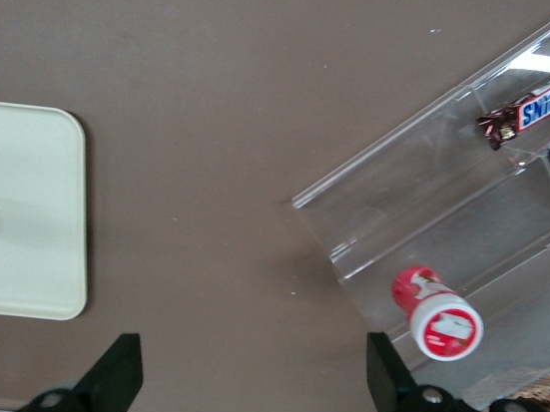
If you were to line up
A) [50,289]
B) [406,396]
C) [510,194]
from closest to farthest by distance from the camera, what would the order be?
[406,396] → [510,194] → [50,289]

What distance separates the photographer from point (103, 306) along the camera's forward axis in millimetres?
501

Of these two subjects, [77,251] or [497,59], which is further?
[77,251]

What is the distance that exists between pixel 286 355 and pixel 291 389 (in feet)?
0.178

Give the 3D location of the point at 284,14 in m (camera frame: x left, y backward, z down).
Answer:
(-0.011, -0.414, -0.208)

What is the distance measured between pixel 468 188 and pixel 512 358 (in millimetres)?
248

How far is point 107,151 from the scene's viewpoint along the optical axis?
0.452m

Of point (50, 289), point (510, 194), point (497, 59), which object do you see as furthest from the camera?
point (50, 289)

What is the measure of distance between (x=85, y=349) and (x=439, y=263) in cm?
47.8

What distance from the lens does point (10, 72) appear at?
1.415 ft

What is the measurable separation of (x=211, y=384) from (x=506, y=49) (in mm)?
553

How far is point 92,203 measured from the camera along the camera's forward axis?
18.41 inches

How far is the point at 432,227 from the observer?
468 mm

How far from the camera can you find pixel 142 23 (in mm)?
418

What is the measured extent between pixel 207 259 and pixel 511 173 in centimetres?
38.2

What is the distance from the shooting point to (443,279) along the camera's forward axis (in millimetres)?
484

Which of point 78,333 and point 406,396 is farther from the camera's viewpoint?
point 78,333

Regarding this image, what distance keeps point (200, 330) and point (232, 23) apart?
14.89 inches

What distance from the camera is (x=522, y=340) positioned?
501 millimetres

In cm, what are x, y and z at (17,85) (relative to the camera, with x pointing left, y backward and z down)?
(29.2, -43.5, -13.7)

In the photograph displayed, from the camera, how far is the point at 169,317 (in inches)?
19.81

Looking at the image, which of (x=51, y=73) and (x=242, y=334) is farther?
(x=242, y=334)

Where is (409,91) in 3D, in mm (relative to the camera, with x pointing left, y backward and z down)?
(-152, -431, -130)
